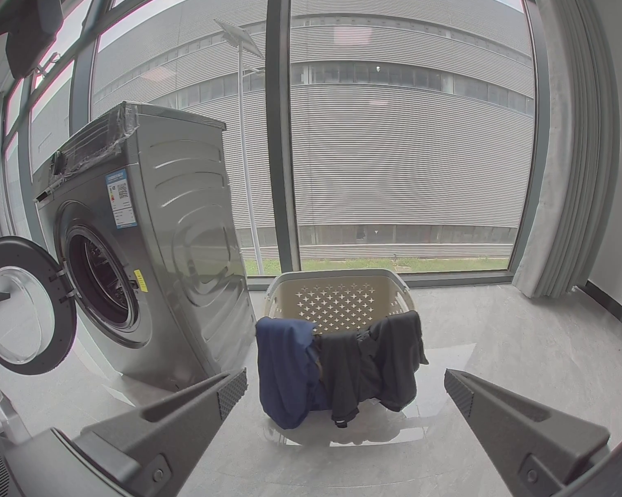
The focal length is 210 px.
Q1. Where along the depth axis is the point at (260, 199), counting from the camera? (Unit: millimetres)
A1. roughly 1098 mm

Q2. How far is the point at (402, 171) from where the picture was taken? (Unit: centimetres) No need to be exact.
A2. roughly 99 cm

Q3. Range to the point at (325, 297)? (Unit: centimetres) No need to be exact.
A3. roughly 69 cm

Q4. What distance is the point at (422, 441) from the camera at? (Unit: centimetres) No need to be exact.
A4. roughly 40 cm

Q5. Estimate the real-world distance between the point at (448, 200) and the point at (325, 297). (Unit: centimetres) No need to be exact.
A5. roughly 89 cm

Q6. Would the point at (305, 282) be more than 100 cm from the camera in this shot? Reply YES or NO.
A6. NO

